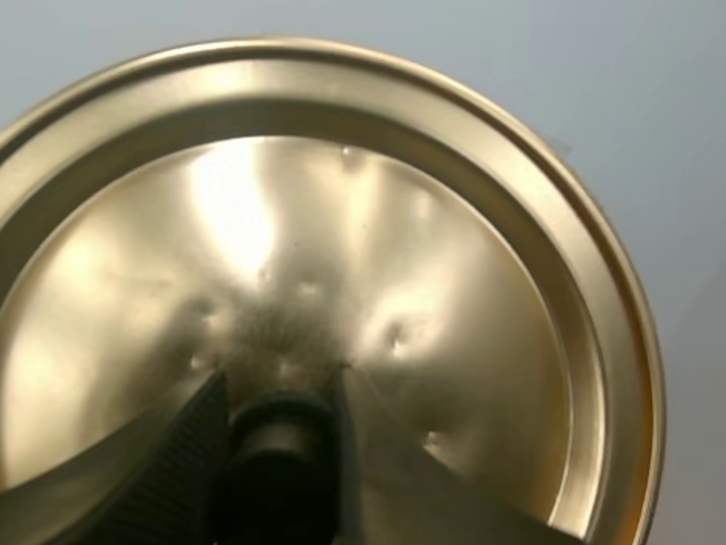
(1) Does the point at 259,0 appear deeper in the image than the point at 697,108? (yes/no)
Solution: no
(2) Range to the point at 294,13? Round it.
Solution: roughly 11 in
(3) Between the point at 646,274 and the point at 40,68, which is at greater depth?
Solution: the point at 646,274
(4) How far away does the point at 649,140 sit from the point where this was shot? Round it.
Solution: roughly 14 in
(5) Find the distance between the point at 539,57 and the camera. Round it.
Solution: roughly 13 in
